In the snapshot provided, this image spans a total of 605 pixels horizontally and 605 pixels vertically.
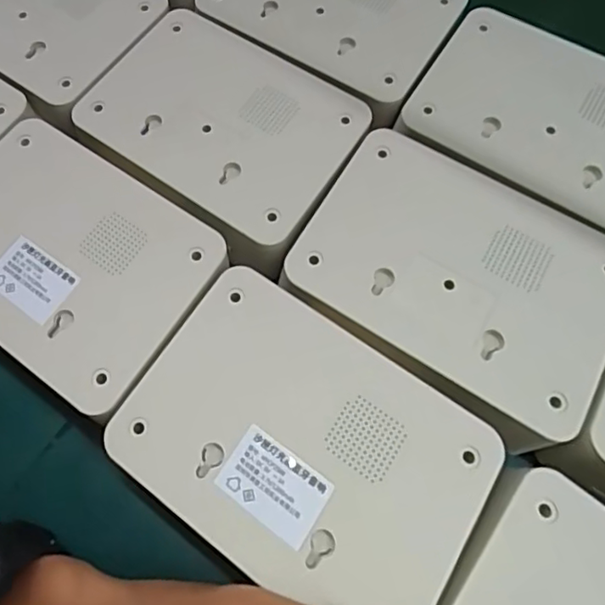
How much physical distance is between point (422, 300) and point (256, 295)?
75mm

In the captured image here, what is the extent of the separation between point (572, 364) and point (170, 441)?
6.92 inches

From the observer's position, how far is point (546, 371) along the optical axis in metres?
0.27

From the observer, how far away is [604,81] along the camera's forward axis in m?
0.32

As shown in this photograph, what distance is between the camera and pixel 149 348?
0.26 meters

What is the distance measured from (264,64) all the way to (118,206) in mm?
115

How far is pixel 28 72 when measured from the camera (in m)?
0.29

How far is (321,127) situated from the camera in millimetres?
298

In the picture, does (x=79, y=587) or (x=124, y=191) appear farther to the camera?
(x=124, y=191)

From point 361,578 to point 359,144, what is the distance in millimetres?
194

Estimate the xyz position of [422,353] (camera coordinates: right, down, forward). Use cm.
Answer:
(5.0, 2.0, 27.0)

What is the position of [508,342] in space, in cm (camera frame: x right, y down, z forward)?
(8.8, 1.5, 27.6)

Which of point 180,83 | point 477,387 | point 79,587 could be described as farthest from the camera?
point 180,83

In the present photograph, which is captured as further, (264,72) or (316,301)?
(264,72)

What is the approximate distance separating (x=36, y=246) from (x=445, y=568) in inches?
8.63

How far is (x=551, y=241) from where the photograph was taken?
0.963 ft

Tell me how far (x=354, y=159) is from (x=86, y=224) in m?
0.14

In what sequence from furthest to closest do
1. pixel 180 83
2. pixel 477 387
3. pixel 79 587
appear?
pixel 180 83
pixel 477 387
pixel 79 587

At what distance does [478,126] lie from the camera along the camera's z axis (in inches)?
12.12

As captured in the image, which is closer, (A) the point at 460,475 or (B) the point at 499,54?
(A) the point at 460,475

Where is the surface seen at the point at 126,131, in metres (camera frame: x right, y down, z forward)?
(-0.093, -0.091, 0.284)

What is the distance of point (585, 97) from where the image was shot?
0.32 metres

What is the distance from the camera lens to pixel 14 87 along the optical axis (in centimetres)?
28.4
